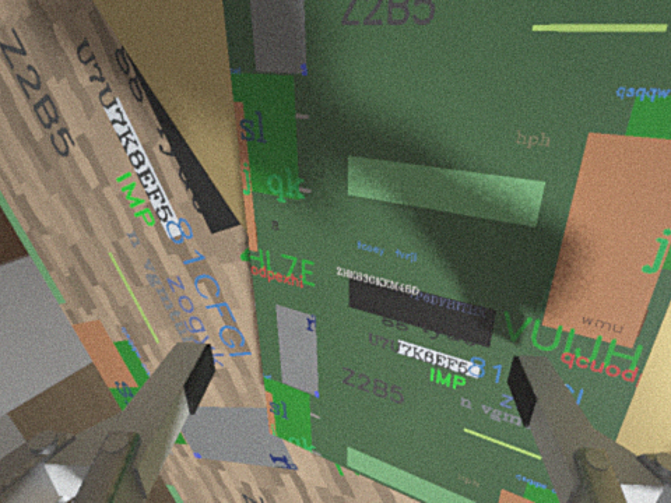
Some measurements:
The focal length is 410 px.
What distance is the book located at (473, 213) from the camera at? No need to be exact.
about 12 centimetres
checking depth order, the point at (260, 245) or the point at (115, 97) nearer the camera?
the point at (260, 245)
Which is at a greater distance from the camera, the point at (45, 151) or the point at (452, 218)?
the point at (45, 151)
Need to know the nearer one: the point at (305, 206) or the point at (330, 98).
the point at (330, 98)
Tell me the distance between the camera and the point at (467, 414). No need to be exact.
about 15 centimetres
